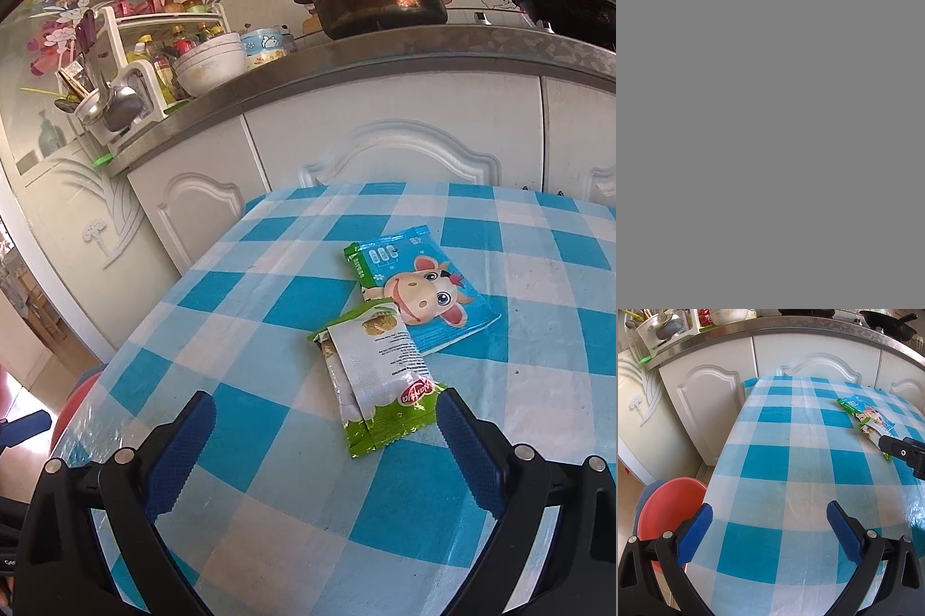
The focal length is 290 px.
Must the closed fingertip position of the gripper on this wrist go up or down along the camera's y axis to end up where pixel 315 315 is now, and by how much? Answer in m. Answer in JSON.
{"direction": "up", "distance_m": 0.034}

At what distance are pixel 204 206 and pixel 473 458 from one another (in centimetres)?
59.3

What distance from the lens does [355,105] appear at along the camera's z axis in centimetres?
30.2

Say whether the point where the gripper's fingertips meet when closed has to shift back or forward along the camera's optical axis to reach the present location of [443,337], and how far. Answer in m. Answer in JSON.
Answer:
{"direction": "forward", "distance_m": 0.023}

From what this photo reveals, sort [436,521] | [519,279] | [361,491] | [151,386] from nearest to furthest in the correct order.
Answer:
1. [436,521]
2. [361,491]
3. [519,279]
4. [151,386]

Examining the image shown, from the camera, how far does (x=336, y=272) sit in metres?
0.239

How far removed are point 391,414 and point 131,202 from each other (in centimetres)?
82.4

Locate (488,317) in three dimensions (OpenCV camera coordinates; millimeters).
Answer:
(105, 5, 147)

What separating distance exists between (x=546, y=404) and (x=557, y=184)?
0.313m

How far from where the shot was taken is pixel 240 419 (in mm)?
160

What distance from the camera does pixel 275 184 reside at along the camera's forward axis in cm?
44.2

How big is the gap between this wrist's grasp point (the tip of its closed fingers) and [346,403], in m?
0.012

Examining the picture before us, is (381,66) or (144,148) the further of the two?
(144,148)

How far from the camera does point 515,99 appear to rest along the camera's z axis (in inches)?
7.99

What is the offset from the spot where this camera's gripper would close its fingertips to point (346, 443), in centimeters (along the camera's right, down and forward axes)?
(0.8, 2.9, 0.5)

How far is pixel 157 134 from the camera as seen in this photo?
420 millimetres

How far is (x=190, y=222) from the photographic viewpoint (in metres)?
0.594

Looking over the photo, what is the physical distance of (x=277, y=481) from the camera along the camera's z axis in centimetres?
12.7

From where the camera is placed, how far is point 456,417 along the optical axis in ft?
0.288

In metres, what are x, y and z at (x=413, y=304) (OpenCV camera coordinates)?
(0.064, -0.002, 0.169)

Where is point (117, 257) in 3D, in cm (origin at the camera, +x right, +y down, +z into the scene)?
(-52.1, -13.9, 66.4)

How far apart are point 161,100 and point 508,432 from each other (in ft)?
2.105

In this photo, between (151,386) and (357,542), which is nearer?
(357,542)

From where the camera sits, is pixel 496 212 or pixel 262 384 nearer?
pixel 262 384

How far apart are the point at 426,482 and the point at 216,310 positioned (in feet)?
0.678

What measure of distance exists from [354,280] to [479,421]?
15.6 centimetres

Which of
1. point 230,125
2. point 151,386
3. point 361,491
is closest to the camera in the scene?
point 361,491
